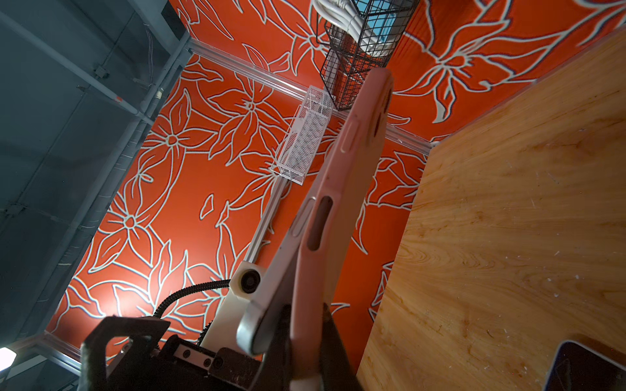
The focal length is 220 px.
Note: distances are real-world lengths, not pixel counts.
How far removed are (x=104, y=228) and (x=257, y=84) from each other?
70.2 cm

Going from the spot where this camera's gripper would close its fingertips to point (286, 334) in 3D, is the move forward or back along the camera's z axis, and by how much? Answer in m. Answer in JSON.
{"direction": "back", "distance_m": 0.020}

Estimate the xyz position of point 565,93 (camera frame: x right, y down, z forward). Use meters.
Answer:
(0.399, -0.138, 0.337)

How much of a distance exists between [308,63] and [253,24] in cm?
18.0

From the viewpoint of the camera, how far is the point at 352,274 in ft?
2.370

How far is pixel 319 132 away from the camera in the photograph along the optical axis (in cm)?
67.3

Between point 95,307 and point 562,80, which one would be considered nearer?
point 562,80

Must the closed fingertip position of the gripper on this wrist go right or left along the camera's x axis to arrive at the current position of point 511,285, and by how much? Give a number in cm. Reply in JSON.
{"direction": "right", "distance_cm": 28.5}

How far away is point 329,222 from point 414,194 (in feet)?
2.549

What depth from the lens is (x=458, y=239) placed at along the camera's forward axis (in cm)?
43.5

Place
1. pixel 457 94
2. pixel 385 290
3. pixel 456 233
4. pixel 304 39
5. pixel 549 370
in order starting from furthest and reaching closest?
pixel 385 290 → pixel 304 39 → pixel 457 94 → pixel 456 233 → pixel 549 370

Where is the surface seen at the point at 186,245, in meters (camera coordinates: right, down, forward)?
(-0.395, 0.174, 0.728)

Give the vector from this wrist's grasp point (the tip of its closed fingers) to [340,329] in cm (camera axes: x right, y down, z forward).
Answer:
(11.2, 36.8, 60.1)

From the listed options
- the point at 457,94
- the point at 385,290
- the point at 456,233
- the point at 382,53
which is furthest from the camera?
the point at 385,290

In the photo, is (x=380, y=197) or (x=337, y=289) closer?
(x=337, y=289)

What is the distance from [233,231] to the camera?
736 mm

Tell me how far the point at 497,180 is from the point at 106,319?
54.7cm

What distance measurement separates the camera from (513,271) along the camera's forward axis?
307 mm

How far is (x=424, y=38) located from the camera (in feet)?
1.494

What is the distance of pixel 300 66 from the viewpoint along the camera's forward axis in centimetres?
69.9

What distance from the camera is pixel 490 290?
0.328 metres

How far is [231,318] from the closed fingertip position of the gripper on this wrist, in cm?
15.1

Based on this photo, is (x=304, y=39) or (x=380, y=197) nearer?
(x=304, y=39)

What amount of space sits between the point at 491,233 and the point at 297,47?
617 millimetres

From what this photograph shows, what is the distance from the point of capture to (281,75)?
789 millimetres

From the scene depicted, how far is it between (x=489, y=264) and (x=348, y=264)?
426 mm

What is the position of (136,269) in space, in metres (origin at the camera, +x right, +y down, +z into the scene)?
(-0.553, 0.246, 0.715)
